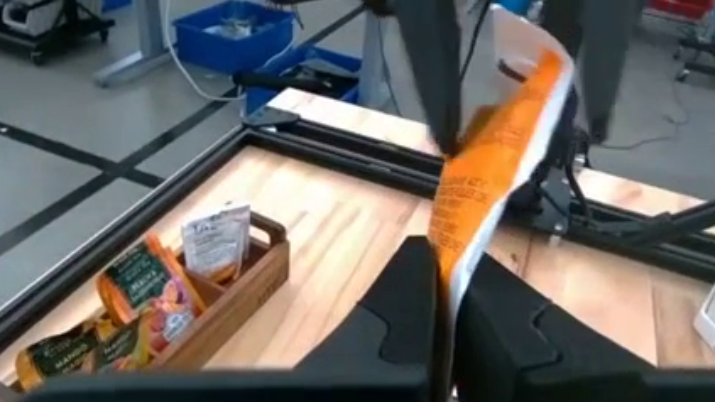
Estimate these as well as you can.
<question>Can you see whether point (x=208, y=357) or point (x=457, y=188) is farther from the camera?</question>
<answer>point (x=208, y=357)</answer>
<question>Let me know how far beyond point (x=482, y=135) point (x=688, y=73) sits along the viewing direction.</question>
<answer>337.4 centimetres</answer>
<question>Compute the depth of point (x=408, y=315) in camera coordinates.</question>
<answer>7.2 centimetres</answer>
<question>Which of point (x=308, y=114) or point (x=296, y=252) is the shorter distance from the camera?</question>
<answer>point (x=296, y=252)</answer>
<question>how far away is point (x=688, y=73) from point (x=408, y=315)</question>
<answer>416.2 centimetres</answer>
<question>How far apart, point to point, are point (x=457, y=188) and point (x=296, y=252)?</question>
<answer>49.3 centimetres</answer>
